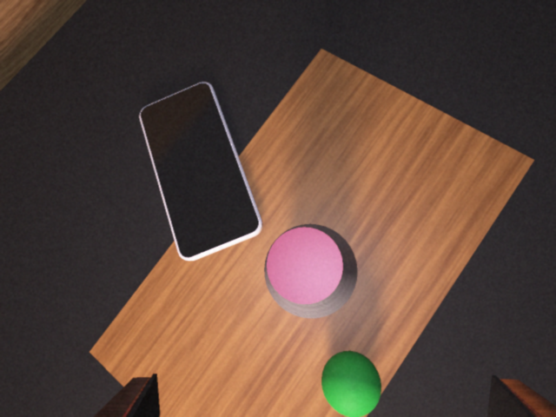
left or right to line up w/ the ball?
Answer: Right
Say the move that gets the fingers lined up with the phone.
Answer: 3 inches to the left, 2 inches up
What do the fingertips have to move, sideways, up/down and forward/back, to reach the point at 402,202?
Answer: 3 inches to the right, 1 inch up, 7 inches forward
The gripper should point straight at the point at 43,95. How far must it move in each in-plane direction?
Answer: 10 inches to the left, 5 inches up
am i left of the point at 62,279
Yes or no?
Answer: No
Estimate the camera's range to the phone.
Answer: 11 inches
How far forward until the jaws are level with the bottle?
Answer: 2 inches
